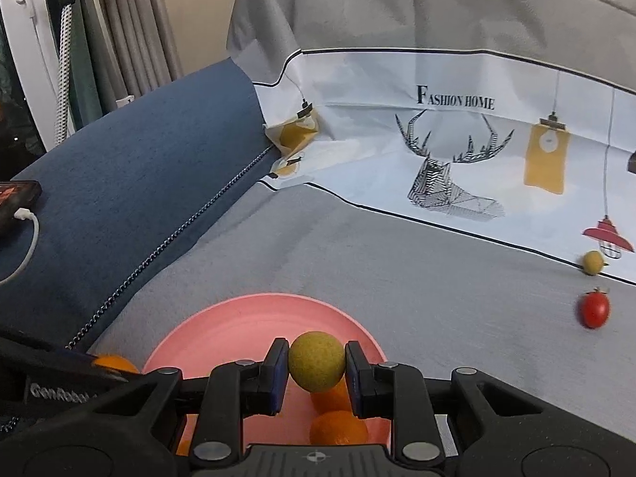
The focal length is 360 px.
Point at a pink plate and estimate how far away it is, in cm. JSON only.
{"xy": [240, 327], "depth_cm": 30.4}
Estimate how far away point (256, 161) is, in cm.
50.4
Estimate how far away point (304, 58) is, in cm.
47.9
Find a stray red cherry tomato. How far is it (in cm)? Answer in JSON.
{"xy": [595, 303], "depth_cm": 25.9}
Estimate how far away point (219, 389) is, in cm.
8.2
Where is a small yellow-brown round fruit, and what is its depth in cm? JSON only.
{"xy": [317, 355], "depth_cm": 12.8}
